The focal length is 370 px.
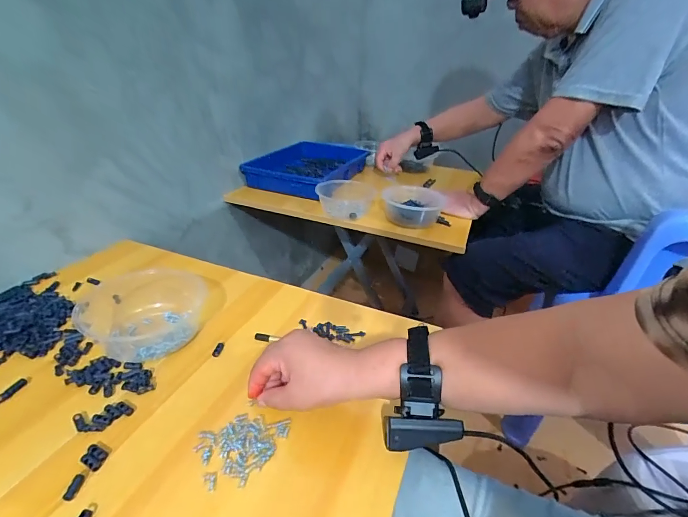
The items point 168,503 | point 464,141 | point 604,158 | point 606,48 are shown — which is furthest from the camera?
point 464,141

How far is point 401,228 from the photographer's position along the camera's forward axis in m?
0.79

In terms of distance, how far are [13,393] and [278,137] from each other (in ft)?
3.92

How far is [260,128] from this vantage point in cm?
125.6

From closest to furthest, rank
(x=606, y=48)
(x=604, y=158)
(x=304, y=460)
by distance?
(x=304, y=460) → (x=606, y=48) → (x=604, y=158)

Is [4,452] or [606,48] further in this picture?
[606,48]

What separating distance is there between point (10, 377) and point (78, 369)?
0.06 m

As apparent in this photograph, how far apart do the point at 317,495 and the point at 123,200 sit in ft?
1.85

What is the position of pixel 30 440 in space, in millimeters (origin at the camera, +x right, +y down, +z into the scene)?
(-285, 165, 334)

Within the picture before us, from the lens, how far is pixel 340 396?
33.4 centimetres

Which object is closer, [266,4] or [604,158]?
[604,158]

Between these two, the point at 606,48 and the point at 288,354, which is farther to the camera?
the point at 606,48

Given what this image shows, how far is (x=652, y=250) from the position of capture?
23.88 inches

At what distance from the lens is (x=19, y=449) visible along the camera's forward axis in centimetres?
32.6

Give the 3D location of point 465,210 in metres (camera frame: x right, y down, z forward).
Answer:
(0.281, -0.111, 0.850)

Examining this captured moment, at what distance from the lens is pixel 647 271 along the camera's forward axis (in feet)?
2.06

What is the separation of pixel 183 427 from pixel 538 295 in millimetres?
692

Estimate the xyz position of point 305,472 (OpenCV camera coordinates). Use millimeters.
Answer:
(-34, 190, 327)

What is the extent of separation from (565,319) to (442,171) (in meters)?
0.91

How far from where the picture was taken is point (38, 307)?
48.3 cm

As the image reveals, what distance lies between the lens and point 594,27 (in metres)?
0.61

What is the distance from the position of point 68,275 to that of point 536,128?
0.83 meters

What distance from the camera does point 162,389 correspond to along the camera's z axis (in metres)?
0.39
